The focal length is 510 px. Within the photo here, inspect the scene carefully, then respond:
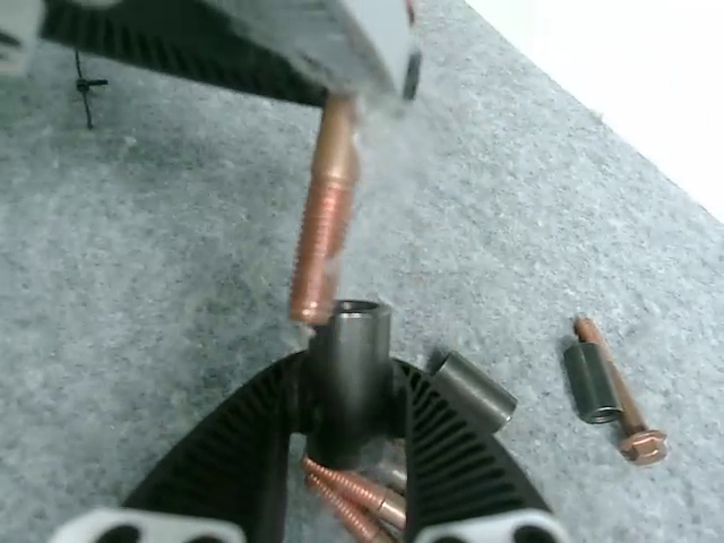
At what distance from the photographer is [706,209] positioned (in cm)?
39.6

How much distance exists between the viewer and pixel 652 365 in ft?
0.871

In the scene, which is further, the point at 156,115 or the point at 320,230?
the point at 156,115

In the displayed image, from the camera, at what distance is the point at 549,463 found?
20.8cm

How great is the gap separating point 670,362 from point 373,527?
0.194m

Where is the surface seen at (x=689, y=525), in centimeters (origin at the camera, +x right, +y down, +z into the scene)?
(13.2, 10.6, 21.2)

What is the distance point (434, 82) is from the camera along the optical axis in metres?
0.375

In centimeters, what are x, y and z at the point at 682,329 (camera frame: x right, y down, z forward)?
(17.6, 3.3, 29.3)

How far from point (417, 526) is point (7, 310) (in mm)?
164

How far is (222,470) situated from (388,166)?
22.9 centimetres

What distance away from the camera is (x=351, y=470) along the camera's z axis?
0.116 meters

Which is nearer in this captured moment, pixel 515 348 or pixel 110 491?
pixel 110 491

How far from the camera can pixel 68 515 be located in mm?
145

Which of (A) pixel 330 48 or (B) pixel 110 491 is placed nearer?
(A) pixel 330 48

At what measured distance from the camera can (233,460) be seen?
0.089 metres

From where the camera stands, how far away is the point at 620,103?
422 millimetres

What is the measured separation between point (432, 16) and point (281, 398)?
1.396 ft
